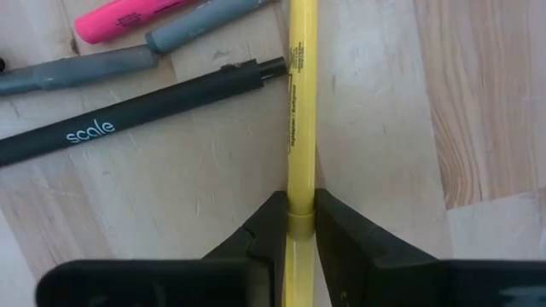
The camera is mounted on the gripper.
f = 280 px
- To close the sideways distance to the black pen at [128, 115], should the arm shift left or right as seen by the wrist camera?
- left
- If the robot finishes with the grey pen at [103, 58] and moves on to the thin yellow pen at [300, 101], is its sideways motion in the image to the right or left?
- right
- Someone named the side of the thin yellow pen at [300, 101] that the black pen at [128, 115] is on and got it right. Which side did they name, right or left?
- left
